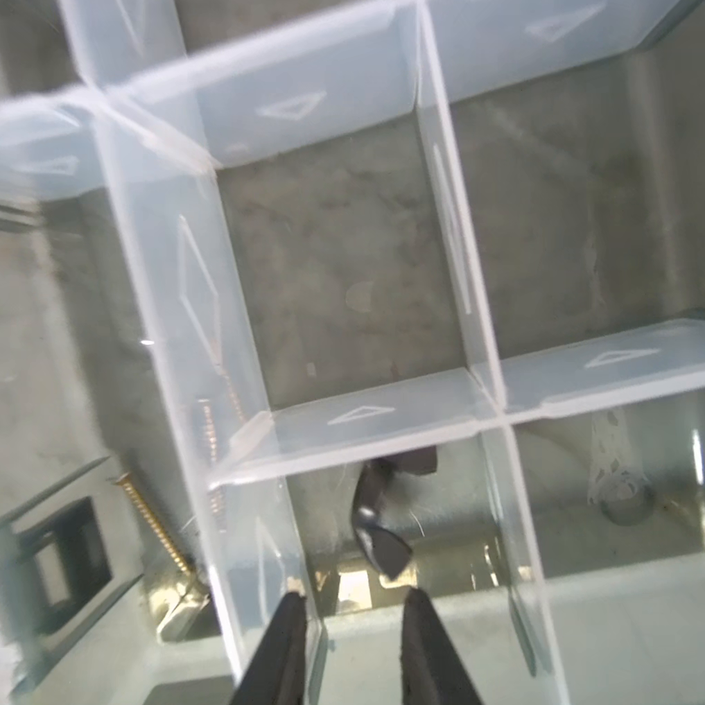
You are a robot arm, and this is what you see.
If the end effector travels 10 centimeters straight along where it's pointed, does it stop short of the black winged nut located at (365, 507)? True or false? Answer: False
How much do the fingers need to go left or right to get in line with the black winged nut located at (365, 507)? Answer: 0.4 centimeters right
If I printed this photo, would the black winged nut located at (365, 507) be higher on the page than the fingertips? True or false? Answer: True
